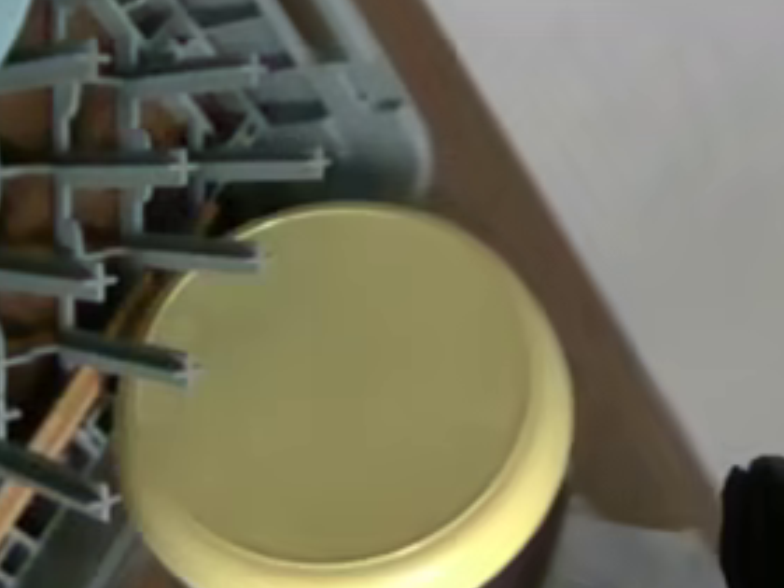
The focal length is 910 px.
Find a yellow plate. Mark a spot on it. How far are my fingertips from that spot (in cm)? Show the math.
Where the fingertips would meet: pixel (274, 508), depth ≈ 9.5 cm
Yellow plate: pixel (343, 480), depth ≈ 32.5 cm
Ahead = object depth - fingertip depth = 32.5 - 9.5 = 23.0 cm
Right of the fingertips ≈ 2.2 cm
Down from the fingertips ≈ 7.1 cm
Distance = sqrt(ahead^2 + right^2 + down^2) = sqrt(23.0^2 + 2.2^2 + 7.1^2) = 24.2 cm
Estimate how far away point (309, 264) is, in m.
0.391
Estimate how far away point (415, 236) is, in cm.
38.9
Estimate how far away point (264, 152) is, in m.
0.447
